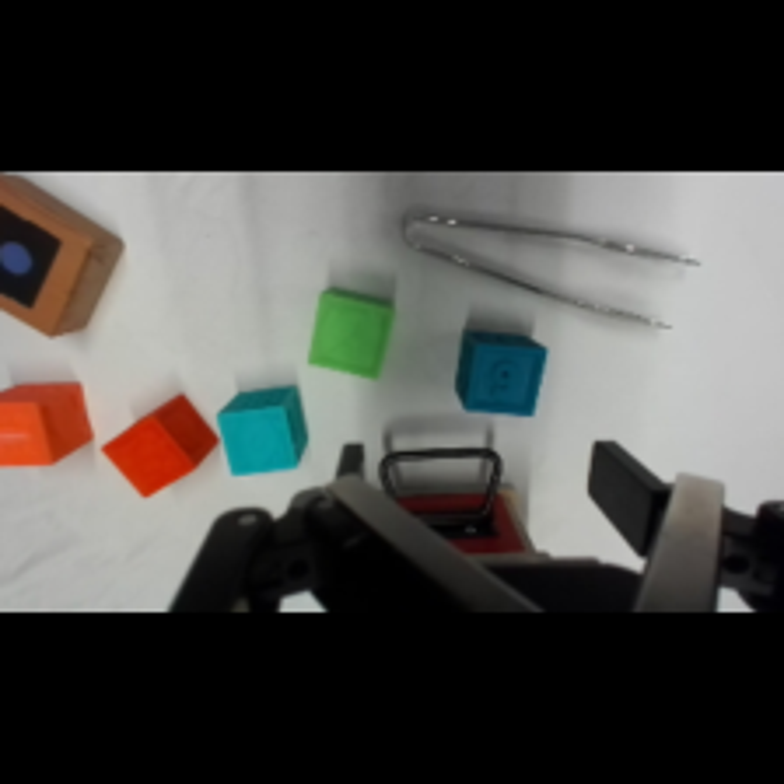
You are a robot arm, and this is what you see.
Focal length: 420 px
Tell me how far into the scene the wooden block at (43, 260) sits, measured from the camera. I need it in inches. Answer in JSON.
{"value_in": 12.2}
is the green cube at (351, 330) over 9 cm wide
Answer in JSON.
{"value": false}
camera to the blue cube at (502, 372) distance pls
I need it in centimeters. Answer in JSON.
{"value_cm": 32.6}
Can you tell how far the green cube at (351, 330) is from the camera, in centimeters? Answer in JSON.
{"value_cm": 31.7}
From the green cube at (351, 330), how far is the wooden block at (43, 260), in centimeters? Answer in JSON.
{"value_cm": 23.0}
